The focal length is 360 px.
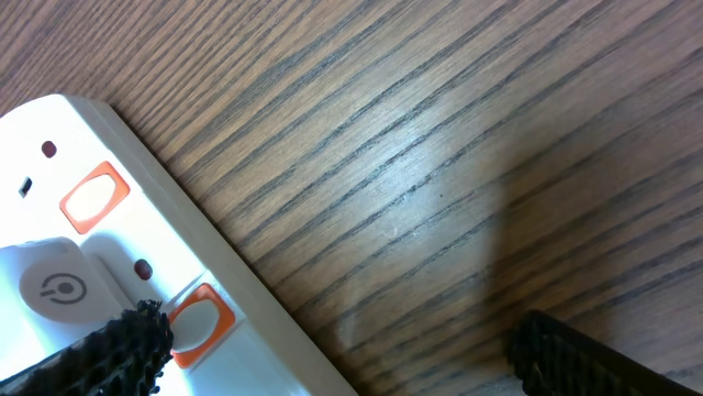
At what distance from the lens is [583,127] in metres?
0.091

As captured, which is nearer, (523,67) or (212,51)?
(523,67)

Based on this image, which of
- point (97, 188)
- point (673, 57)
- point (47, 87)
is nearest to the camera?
point (673, 57)

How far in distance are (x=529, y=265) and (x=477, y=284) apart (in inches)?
0.59

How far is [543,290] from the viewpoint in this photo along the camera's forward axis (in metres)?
0.096

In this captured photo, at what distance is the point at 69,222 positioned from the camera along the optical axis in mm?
116

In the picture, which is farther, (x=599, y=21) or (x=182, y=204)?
(x=182, y=204)

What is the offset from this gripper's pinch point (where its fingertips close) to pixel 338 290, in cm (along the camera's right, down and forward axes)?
(-0.3, -0.4, 2.0)

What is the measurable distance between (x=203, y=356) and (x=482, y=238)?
0.087 meters

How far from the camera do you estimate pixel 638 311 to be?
90 mm

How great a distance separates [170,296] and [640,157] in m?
0.133

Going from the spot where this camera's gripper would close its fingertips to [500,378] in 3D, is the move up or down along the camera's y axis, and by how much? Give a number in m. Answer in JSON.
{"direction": "down", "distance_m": 0.017}

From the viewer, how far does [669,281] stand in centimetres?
8.8

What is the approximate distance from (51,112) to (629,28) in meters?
0.175

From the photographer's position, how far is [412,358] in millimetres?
109

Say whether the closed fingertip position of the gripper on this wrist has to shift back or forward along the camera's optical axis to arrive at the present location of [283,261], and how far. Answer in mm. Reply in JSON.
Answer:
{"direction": "forward", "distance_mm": 26}

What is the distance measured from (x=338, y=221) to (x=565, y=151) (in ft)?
0.218

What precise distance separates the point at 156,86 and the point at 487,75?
0.117 metres

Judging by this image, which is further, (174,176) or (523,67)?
(174,176)

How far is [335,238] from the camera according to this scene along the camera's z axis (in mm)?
114

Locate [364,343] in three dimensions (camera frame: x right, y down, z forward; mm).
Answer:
(5, 47, 113)

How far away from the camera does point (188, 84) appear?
129mm

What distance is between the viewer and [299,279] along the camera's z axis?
0.119 metres

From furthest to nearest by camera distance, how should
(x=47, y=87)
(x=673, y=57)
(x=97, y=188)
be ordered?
1. (x=47, y=87)
2. (x=97, y=188)
3. (x=673, y=57)

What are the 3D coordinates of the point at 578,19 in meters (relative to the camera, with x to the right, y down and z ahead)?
(0.059, -0.045, 0.091)

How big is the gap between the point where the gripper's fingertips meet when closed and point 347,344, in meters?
0.024

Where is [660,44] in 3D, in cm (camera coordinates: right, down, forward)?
(7.6, -3.7, 8.6)
